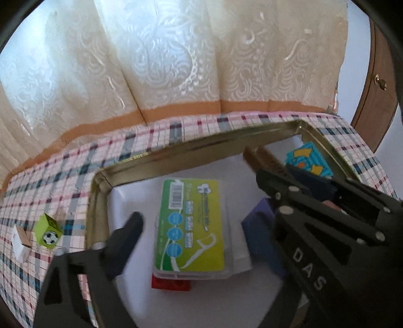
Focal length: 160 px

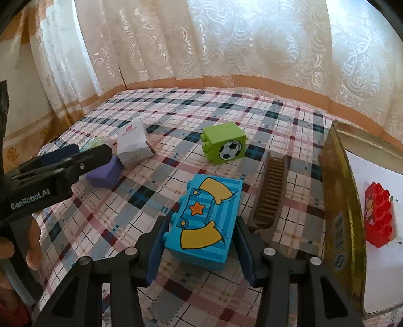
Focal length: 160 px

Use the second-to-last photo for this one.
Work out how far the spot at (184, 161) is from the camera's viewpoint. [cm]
Looks like 17.7 cm.

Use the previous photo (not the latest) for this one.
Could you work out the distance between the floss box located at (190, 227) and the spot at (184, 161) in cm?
My estimate is 9.4 cm.

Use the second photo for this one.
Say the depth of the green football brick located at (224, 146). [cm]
Roughly 16.6 cm from the viewpoint.

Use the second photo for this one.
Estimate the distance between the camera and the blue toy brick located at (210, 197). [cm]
Roughly 11.2 cm.

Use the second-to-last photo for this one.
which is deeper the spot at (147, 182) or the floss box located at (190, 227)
It's the spot at (147, 182).

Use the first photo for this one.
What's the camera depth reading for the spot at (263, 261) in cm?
I'd estimate 11.8 cm.

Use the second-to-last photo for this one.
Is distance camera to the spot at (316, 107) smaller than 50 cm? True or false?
true

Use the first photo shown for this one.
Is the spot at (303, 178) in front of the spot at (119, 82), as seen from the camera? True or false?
true

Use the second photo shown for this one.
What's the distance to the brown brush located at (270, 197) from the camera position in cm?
About 12.6 cm.

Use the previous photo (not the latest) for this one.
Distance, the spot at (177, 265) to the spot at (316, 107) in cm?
Looks like 42.3 cm.

